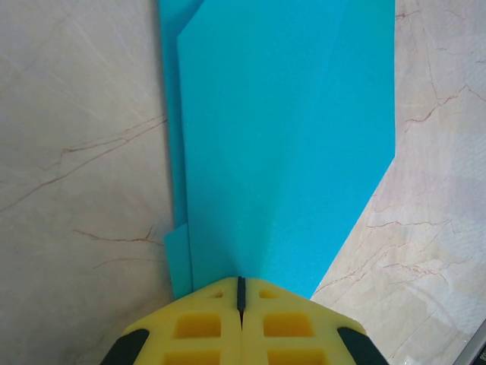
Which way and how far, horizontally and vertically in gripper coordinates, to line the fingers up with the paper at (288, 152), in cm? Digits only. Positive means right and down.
[1.5, -3.9]

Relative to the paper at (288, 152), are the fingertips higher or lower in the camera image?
lower

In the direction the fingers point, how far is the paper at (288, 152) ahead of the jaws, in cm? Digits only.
2.2

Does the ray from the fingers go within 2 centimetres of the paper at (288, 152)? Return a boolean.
false

